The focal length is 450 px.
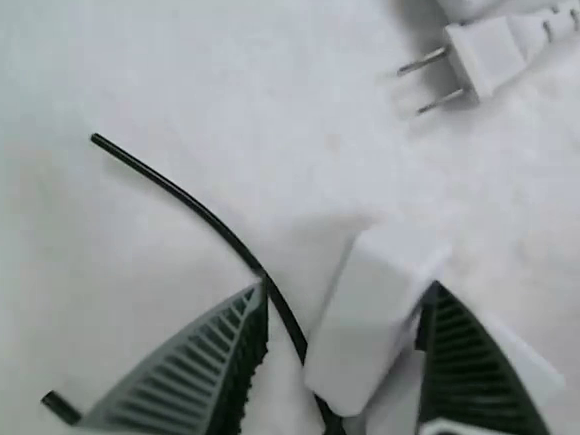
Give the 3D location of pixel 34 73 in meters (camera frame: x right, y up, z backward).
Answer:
(-0.083, 0.047, -0.146)

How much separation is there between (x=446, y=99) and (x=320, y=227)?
1.99 inches

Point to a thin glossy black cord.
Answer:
[187, 202]

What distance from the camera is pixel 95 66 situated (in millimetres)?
143

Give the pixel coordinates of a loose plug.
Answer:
[487, 53]

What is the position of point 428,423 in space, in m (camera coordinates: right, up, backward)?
(0.024, -0.036, -0.080)

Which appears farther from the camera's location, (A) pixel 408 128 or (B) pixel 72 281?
(B) pixel 72 281

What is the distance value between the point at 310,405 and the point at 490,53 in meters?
0.116

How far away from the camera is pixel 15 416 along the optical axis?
162 mm

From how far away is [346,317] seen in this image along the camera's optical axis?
0.422ft

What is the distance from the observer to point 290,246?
140 mm

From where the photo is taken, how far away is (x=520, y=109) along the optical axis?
125 mm

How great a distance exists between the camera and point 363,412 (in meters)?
0.142

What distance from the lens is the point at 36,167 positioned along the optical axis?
0.149 metres

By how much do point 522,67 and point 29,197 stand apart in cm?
15.3

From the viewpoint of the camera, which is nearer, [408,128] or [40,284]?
[408,128]

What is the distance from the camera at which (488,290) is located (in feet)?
0.438

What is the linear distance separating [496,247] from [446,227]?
1.5 cm

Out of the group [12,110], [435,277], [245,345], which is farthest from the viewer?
[12,110]
